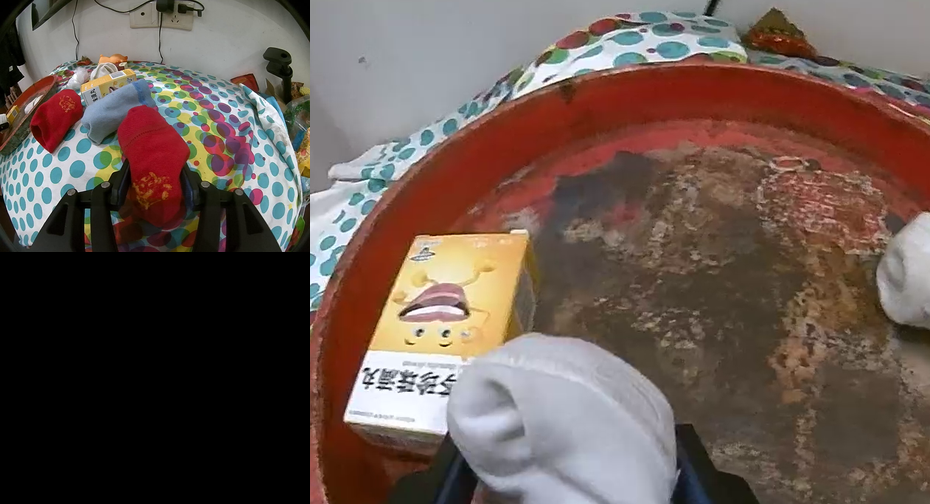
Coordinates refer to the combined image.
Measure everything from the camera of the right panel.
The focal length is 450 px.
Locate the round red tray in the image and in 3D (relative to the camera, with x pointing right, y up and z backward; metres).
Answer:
[725,82], at (0.066, 0.104, -0.260)

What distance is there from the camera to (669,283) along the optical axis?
19.0 cm

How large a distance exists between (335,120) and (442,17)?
0.297 metres

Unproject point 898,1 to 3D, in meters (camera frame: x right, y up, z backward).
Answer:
(0.256, 0.234, -0.305)

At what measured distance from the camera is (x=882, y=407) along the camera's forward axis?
0.143m

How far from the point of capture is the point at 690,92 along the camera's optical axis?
0.265 m

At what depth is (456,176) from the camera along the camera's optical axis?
221 millimetres

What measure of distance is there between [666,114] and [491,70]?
30.7 centimetres

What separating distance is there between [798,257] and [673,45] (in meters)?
0.205

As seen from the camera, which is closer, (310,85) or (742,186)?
(742,186)

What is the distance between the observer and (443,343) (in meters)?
0.138

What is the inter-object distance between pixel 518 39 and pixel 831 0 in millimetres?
322

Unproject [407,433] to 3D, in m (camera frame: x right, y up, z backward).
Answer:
(-0.064, -0.054, -0.118)

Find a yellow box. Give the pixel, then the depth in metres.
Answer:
(445, 318), 0.145 metres

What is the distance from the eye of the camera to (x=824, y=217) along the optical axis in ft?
0.703

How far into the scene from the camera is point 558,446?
8.0cm

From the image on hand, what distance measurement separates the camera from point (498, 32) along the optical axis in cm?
44.9

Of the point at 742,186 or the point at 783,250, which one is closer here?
the point at 783,250

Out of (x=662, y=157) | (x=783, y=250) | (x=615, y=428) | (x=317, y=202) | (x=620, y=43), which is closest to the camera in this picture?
(x=615, y=428)

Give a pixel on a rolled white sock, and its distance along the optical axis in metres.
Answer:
(577, 415), 0.082 metres
